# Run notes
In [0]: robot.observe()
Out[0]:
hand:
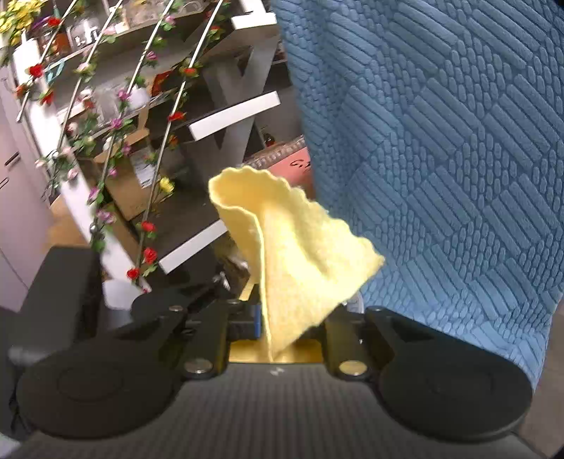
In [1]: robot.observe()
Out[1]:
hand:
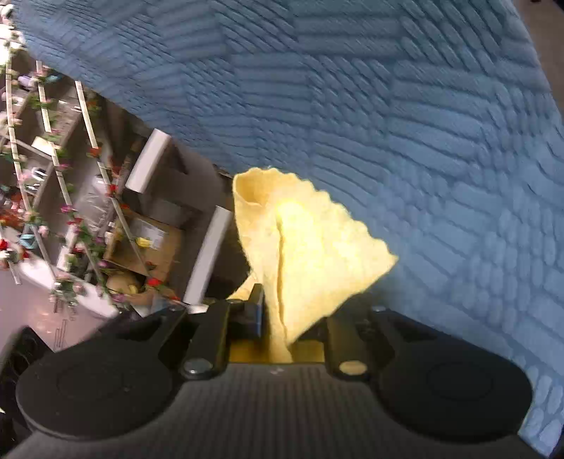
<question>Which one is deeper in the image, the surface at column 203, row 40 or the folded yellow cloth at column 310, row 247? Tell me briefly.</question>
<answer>The surface at column 203, row 40 is the more distant one.</answer>
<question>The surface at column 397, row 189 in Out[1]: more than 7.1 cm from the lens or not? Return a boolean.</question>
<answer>true</answer>
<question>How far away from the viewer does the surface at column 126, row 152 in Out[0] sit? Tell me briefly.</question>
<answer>Approximately 42.2 cm.</answer>
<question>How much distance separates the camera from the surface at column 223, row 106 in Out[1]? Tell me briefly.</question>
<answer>The camera is 21.3 cm from the surface at column 223, row 106 in Out[1].</answer>
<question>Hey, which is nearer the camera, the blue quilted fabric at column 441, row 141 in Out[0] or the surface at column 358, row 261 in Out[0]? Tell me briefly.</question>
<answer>Looks like the surface at column 358, row 261 in Out[0].</answer>
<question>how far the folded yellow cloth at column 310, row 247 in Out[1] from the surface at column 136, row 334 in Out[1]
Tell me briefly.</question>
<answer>That's roughly 7.3 cm.</answer>
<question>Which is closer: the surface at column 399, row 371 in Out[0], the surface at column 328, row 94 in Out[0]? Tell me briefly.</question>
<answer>The closer one is the surface at column 399, row 371 in Out[0].</answer>
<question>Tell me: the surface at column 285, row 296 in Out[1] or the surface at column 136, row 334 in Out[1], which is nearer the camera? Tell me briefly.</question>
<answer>The surface at column 136, row 334 in Out[1].</answer>
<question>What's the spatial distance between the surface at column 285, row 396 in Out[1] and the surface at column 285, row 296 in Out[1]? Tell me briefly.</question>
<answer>approx 4.9 cm</answer>
